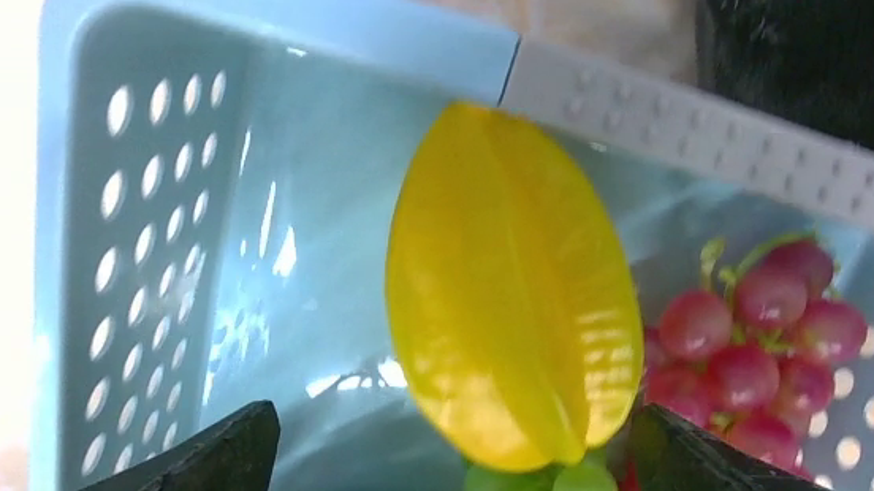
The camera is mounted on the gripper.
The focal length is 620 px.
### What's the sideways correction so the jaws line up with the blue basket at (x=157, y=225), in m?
0.062m to the left

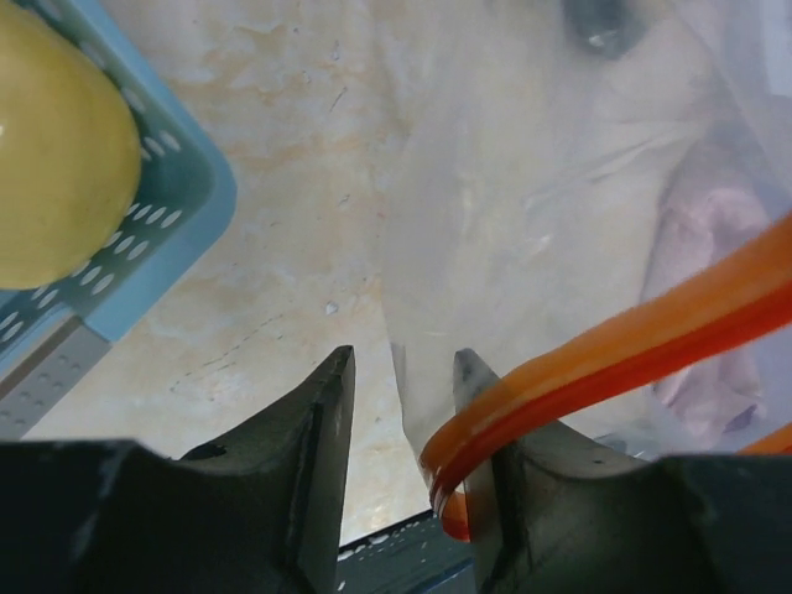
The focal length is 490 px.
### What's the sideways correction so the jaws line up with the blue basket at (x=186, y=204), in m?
0.073m to the left

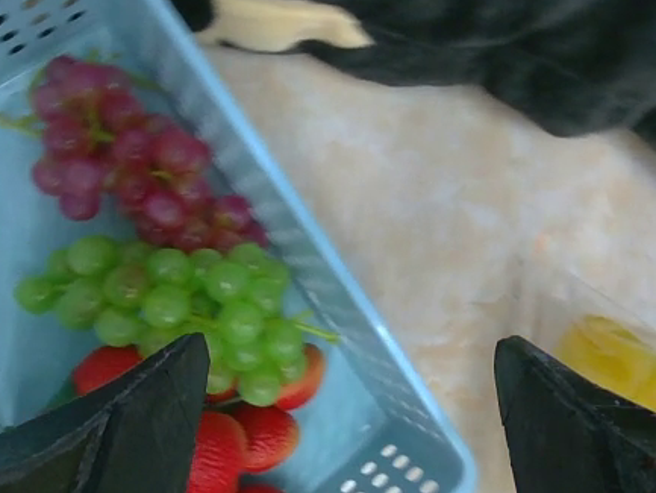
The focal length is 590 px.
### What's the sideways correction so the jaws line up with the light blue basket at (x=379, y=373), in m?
0.014m to the right

